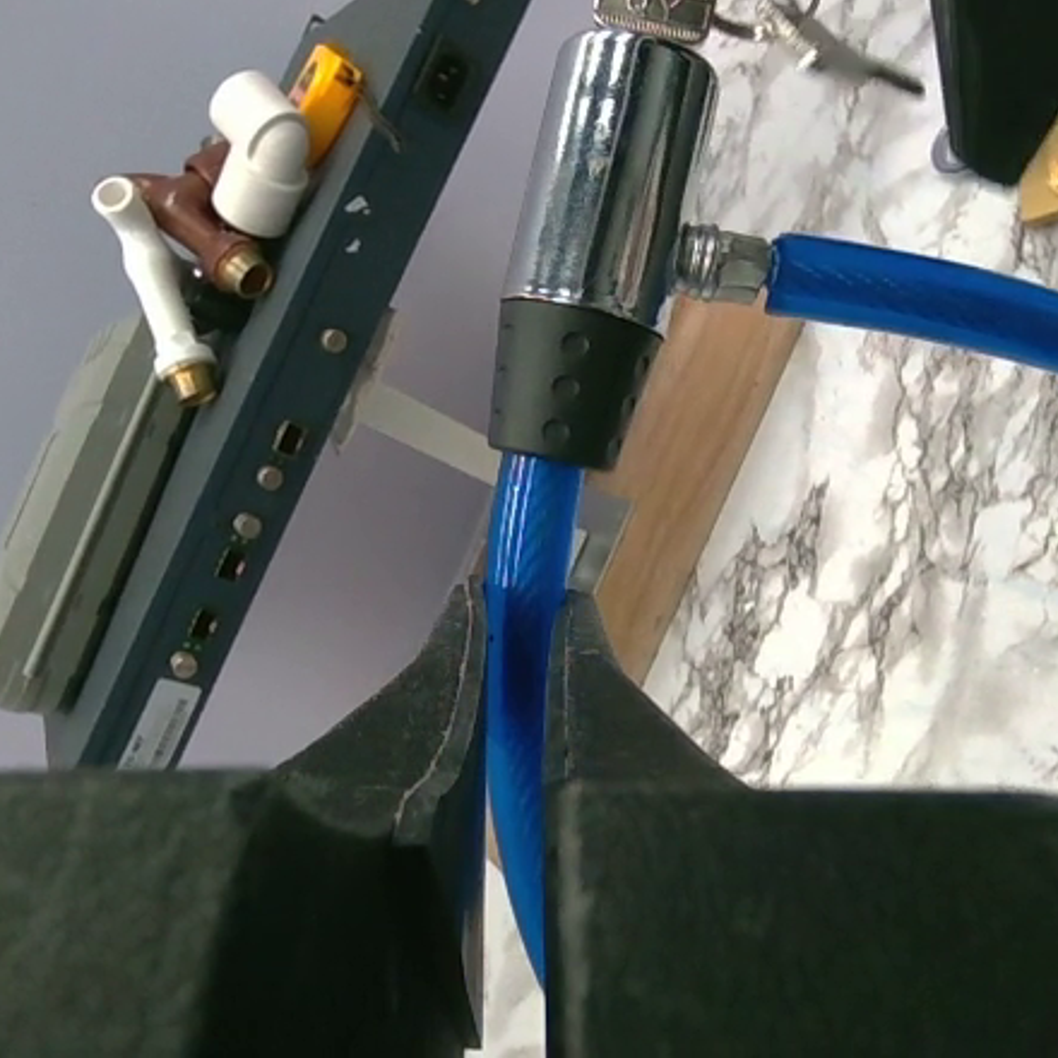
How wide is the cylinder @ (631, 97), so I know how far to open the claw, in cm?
2.2

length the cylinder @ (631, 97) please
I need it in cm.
3.8

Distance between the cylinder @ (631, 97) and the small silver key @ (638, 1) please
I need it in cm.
1.4

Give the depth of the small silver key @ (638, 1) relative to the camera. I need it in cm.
12.9

